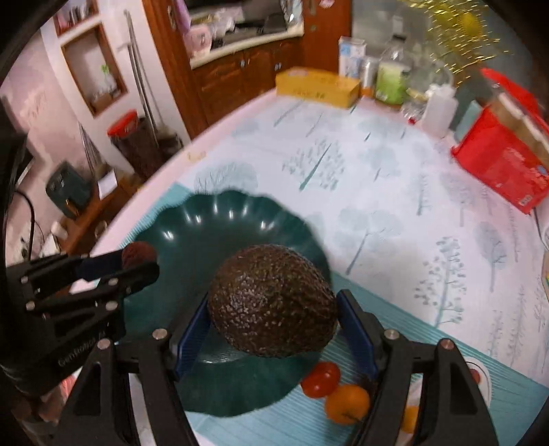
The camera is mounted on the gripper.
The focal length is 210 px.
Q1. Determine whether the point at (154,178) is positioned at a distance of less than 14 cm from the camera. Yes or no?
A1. No

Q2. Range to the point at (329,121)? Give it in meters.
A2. 0.345 m

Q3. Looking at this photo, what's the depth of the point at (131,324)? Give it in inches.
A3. 6.9 in

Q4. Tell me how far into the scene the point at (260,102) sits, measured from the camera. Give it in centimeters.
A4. 40.3 cm

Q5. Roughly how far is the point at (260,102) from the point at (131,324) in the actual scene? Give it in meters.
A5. 0.473 m

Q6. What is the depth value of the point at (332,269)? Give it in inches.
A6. 8.3 in

